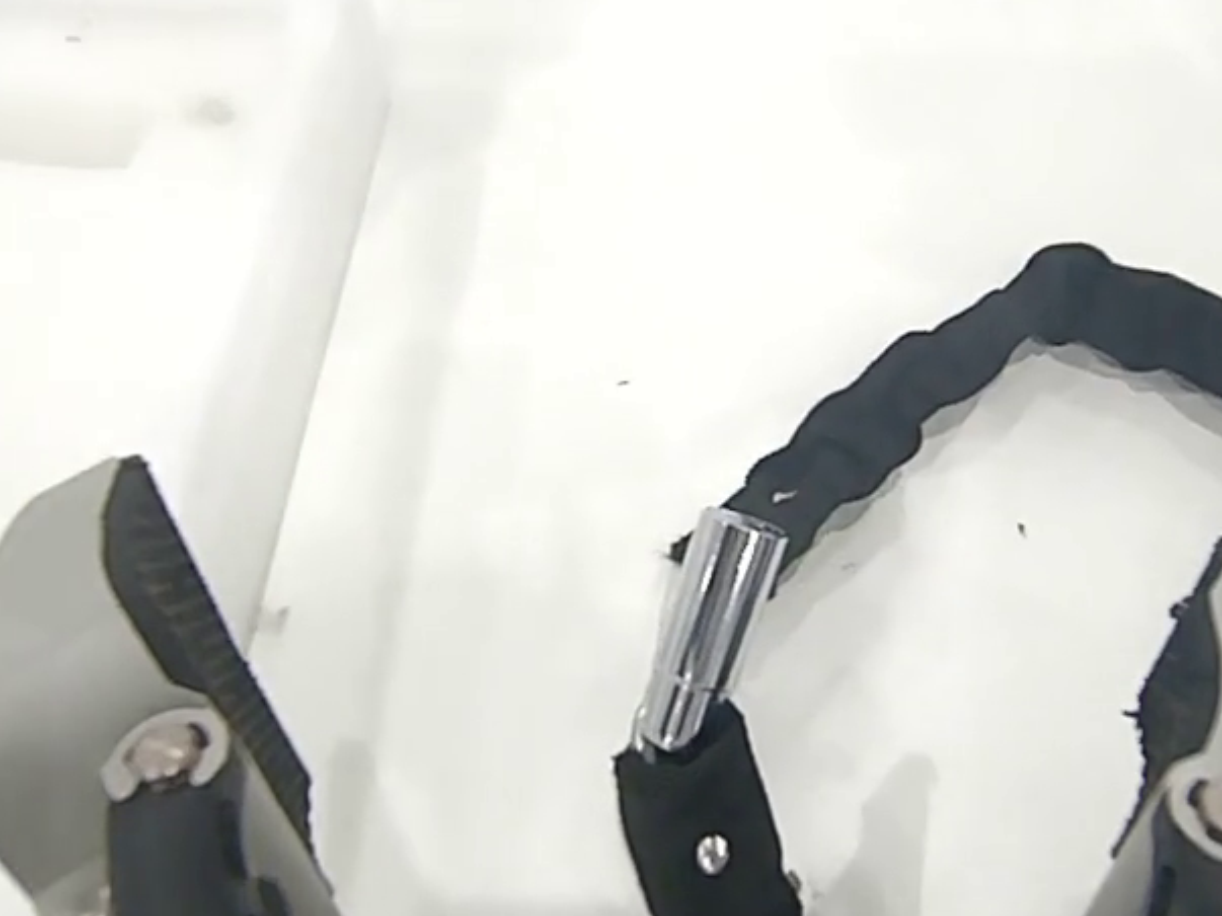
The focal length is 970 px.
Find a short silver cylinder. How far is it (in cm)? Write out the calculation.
Position in the image: (730, 564)
Edges: (663, 750), (748, 515)
Span in the image = √((748 - 663)² + (750 - 515)²) = 250 px
True span ≈ 4.9 cm
Distance from the camera = focal length × true span / span in the image = 970 × 4.9 / 250 = 19.0 cm
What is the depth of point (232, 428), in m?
0.21
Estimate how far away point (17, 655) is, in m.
0.08
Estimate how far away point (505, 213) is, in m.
0.28
